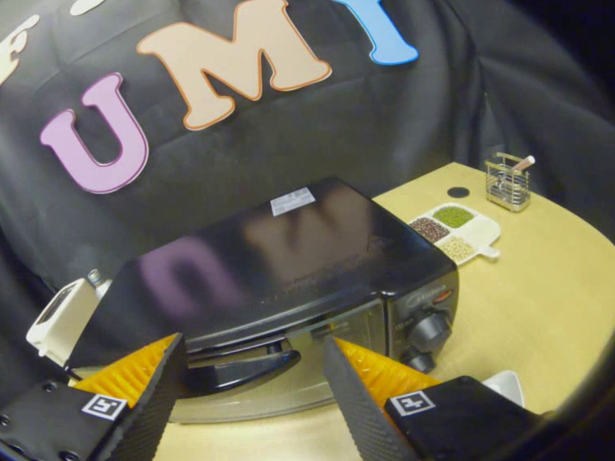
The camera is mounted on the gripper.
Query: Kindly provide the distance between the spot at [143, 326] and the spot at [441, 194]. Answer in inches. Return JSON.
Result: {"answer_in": 25}
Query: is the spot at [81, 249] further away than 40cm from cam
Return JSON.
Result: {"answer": true}
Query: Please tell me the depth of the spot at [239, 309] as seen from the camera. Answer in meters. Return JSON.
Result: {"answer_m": 0.16}
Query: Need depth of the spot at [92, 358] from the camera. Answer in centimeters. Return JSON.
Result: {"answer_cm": 13}
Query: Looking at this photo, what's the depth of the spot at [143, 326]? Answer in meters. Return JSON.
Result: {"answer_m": 0.16}
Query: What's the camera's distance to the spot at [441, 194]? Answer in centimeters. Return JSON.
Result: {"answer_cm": 57}
